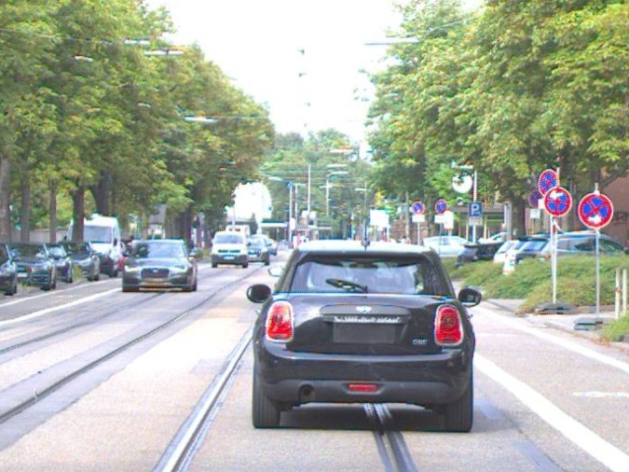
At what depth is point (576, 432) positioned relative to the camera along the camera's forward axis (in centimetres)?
2400

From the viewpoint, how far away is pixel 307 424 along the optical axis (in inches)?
940

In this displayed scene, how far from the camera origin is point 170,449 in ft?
70.2

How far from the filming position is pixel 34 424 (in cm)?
2348

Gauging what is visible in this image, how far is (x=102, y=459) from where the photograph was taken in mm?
20428

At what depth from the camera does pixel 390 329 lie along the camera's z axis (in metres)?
23.1

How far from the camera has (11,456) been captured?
804 inches

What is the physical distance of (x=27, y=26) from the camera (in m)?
66.8
